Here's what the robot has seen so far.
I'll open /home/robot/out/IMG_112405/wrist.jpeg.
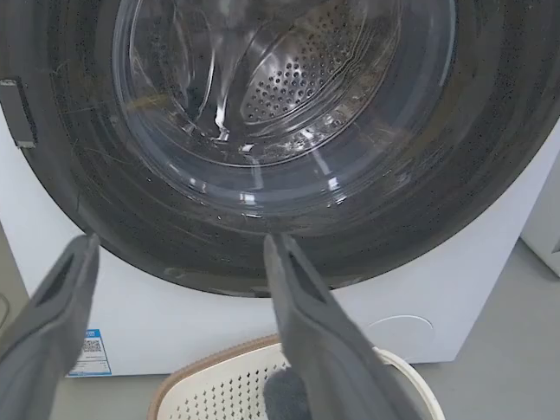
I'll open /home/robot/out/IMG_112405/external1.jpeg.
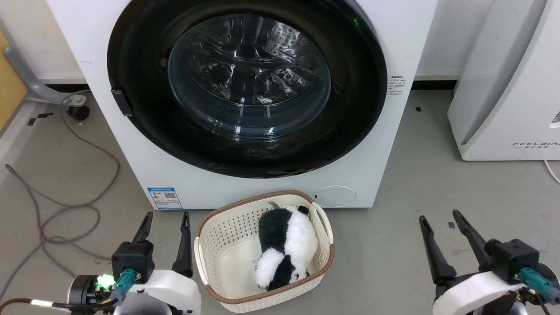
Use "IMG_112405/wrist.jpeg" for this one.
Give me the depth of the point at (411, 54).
441 millimetres
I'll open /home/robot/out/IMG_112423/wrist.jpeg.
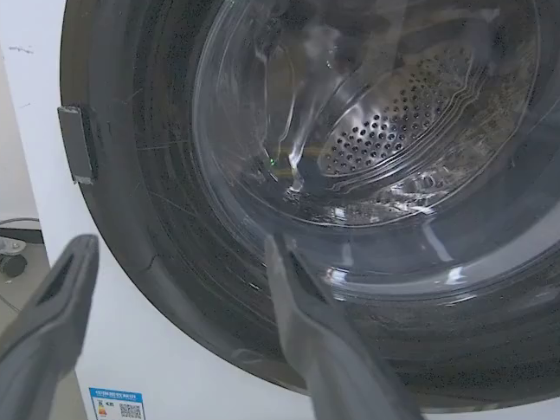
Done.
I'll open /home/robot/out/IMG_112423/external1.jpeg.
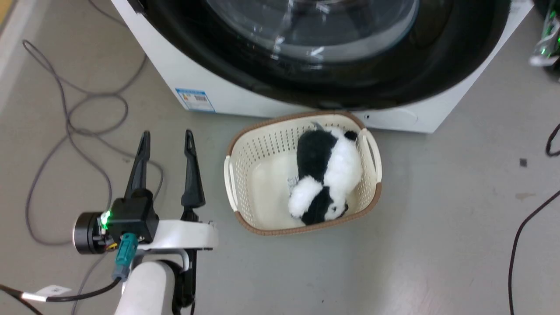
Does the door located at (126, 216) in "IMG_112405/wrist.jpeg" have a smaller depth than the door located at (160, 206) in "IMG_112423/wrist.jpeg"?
No
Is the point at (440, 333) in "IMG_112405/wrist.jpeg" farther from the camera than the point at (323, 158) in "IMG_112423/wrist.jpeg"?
Yes
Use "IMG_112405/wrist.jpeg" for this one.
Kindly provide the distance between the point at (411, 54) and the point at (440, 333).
399 millimetres
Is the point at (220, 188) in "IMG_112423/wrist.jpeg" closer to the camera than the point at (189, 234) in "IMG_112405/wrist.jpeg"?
Yes
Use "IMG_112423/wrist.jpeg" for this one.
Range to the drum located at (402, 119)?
393 millimetres
